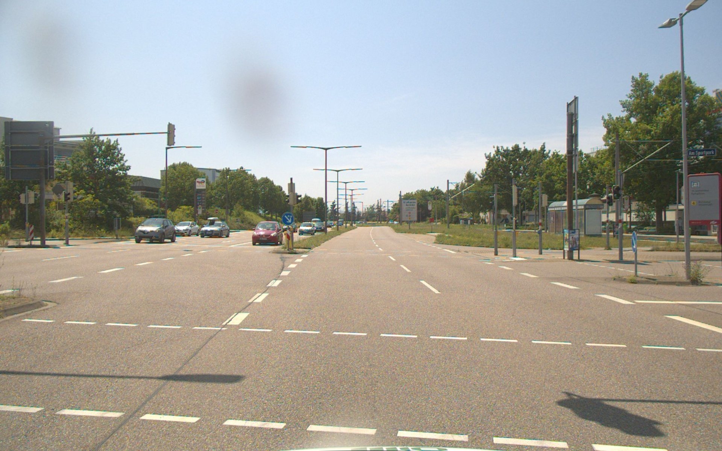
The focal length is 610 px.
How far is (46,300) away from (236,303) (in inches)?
144

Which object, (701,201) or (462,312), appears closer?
(462,312)

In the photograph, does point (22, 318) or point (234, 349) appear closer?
point (234, 349)

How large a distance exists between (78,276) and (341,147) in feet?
157

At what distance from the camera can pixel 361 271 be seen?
19431 mm

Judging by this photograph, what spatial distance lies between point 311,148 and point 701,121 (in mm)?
39016

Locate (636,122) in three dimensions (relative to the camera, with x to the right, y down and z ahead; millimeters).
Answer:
(27169, -9546, 61282)

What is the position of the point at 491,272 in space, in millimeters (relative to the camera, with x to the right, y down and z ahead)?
(3990, 1541, 19498)

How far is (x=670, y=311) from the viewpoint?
11.0m

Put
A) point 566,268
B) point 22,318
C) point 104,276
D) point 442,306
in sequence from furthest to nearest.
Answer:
1. point 566,268
2. point 104,276
3. point 442,306
4. point 22,318

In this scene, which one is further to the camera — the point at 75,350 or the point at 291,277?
the point at 291,277

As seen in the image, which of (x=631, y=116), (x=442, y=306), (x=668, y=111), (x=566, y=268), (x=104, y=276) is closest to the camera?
(x=442, y=306)

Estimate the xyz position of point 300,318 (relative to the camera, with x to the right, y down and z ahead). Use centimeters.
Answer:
(-107, 148, 971)

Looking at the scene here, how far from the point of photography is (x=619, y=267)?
2177cm

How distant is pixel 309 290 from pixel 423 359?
7.12 m

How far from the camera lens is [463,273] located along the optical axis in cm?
1895

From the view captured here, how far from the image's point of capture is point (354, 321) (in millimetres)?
9467

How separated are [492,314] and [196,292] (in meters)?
6.51

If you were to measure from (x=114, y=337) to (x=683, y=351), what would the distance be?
23.8 feet

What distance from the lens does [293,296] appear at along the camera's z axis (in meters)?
12.6

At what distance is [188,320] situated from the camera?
9565mm

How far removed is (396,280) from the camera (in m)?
16.4

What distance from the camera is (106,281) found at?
15223 mm
